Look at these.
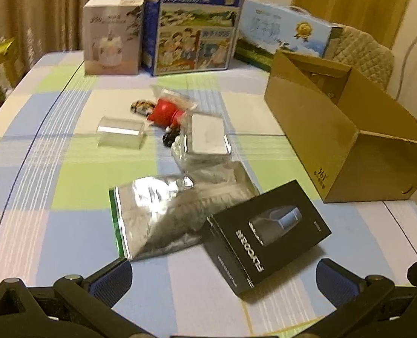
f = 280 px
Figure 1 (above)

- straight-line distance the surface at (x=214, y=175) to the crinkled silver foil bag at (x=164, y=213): 7.8 centimeters
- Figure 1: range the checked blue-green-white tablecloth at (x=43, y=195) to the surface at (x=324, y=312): 37.9 centimeters
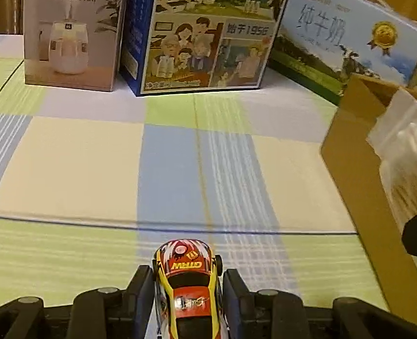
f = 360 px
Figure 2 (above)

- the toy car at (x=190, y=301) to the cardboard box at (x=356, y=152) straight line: 33.7 centimeters
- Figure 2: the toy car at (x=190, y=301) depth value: 13.5 centimeters
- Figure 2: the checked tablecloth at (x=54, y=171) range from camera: 36.2 centimeters
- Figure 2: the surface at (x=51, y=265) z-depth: 27.8 centimeters
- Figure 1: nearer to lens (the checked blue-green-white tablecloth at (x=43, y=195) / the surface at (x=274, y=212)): The surface at (x=274, y=212)
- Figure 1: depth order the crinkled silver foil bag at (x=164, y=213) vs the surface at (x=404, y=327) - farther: The crinkled silver foil bag at (x=164, y=213)
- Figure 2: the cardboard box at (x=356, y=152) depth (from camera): 40.9 centimeters
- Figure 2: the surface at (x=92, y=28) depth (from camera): 43.9 centimeters
